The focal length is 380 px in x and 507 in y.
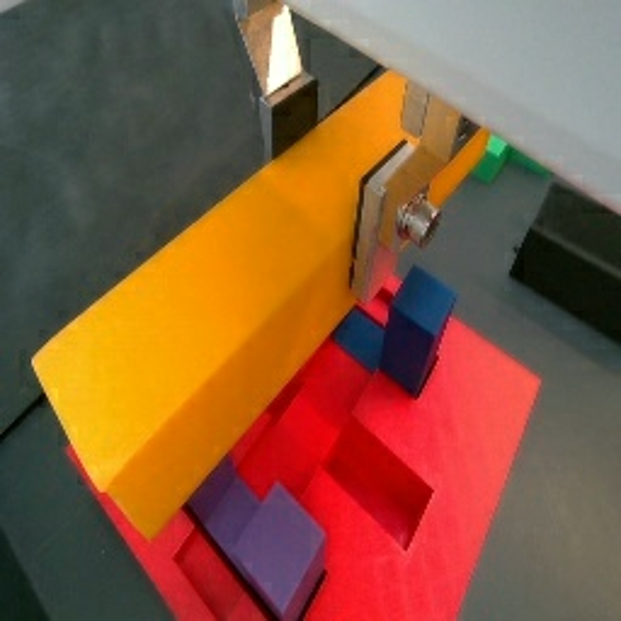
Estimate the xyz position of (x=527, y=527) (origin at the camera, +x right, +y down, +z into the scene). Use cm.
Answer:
(16.0, 11.5, 26.8)

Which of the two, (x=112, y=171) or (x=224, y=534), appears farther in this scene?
(x=112, y=171)

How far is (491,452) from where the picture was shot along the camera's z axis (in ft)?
0.787

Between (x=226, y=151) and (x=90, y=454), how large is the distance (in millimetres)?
378

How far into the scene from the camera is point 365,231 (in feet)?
0.372

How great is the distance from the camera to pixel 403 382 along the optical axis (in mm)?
257

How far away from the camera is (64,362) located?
9.3cm

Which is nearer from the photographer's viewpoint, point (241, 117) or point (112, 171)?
point (112, 171)

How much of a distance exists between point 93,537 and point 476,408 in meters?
0.279

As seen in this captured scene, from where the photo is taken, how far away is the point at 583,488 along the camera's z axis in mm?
280

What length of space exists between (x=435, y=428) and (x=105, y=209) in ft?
1.042

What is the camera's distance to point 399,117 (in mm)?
149

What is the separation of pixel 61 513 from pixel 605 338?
46.7 centimetres

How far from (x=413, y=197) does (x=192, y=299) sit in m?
0.066

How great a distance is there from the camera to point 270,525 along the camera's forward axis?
172mm

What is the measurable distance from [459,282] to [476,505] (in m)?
0.193

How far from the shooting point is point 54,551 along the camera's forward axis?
0.879 ft

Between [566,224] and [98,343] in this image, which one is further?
[566,224]

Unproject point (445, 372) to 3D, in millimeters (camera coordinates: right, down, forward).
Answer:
(100, 31, 268)

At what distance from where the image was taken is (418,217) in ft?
0.347

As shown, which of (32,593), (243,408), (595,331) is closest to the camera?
(243,408)

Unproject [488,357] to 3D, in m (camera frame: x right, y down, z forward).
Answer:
(0.134, 0.024, 0.272)

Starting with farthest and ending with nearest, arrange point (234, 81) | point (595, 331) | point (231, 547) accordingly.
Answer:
point (234, 81) > point (595, 331) > point (231, 547)
